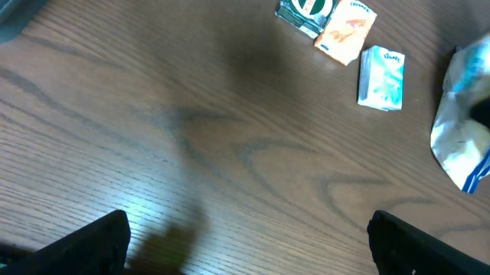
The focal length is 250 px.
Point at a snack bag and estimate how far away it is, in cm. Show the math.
Location: (460, 136)
Endpoints: (460, 50), (460, 189)
Apparent size = 189 − 50 = 139 px
Real size ≈ 20.0 cm
Depth = focal length × real size ÷ apparent size = 250 × 20.0 ÷ 139 = 36.0 cm
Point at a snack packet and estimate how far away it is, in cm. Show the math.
Location: (341, 39)
Endpoints: (329, 19), (363, 40)
Apparent size = √((363 − 329)² + (40 − 19)²) = 40 px
Real size ≈ 5.1 cm
Depth = focal length × real size ÷ apparent size = 250 × 5.1 ÷ 40 = 31.9 cm
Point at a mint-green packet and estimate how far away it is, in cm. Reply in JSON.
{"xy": [305, 12], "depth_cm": 28.9}
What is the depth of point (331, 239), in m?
0.308
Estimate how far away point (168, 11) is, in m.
0.274
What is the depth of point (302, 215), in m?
0.300
